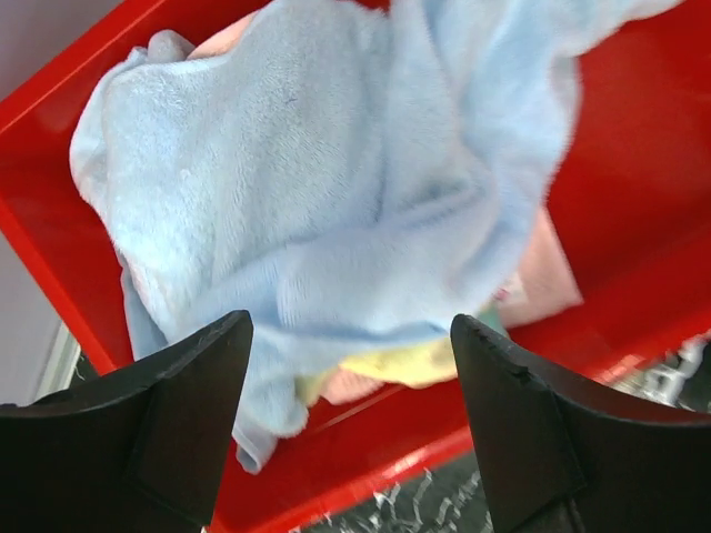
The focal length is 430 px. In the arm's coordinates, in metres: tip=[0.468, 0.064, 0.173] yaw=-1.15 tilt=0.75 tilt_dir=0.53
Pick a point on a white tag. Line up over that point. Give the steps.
White tag: at (512, 293)
Spot straight below the gripper: (366, 291)
Offset right in the image ≈ 0.088 m
Offset up in the image ≈ -0.009 m
Image right, in the arm's axes = (cos(yaw), sin(yaw)) = (cos(-1.15), sin(-1.15)) = (0.408, -0.913)
Image up, in the arm's axes = (-sin(yaw), cos(yaw)) = (0.913, 0.408)
Move = offset right * image right + offset up * image up = 0.088 * (0.408, -0.913) + (-0.009) * (0.913, 0.408) = (0.028, -0.084) m
New position = tip + move = (0.468, 0.064) + (0.028, -0.084) = (0.496, -0.020) m
Distance to move = sqrt(0.028^2 + (-0.084)^2) = 0.089 m
Lined up before moving (within 0.02 m)? 0.089 >= 0.02, so no
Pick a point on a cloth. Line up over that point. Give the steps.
Cloth: at (349, 194)
Spot straight below the gripper: (366, 291)
Offset right in the image ≈ -0.009 m
Offset up in the image ≈ 0.049 m
Image right, in the arm's axes = (cos(yaw), sin(yaw)) = (cos(-1.15), sin(-1.15)) = (0.408, -0.913)
Image up, in the arm's axes = (-sin(yaw), cos(yaw)) = (0.913, 0.408)
Move = offset right * image right + offset up * image up = -0.009 * (0.408, -0.913) + 0.049 * (0.913, 0.408) = (0.041, 0.028) m
New position = tip + move = (0.468, 0.064) + (0.041, 0.028) = (0.509, 0.092) m
Distance to move = sqrt(0.041^2 + 0.028^2) = 0.050 m
Lined up before moving (within 0.02 m)? 0.050 >= 0.02, so no
